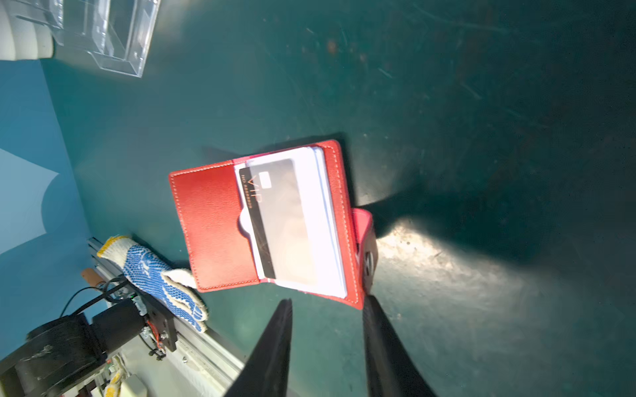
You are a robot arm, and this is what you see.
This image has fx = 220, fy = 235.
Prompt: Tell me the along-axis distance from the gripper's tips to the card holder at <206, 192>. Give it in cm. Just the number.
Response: 9.4

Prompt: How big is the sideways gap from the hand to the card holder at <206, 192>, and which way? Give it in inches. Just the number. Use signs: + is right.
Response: -3.7

